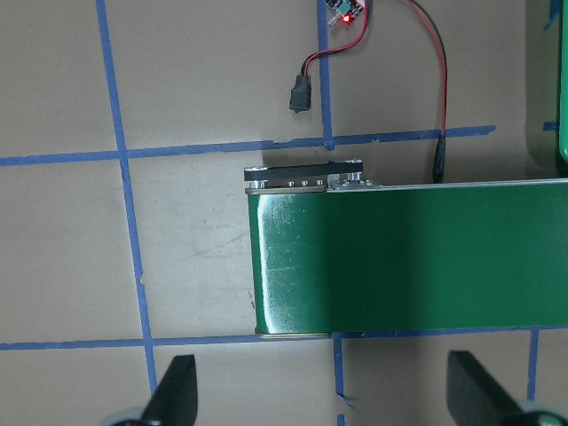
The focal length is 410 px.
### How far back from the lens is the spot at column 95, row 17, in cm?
45.1 cm

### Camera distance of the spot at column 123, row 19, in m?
0.450 m

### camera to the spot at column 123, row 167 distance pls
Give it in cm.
48.3 cm

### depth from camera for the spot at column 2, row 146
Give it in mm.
484 mm

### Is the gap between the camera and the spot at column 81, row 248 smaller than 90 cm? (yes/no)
Yes

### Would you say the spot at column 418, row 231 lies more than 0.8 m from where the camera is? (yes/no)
No

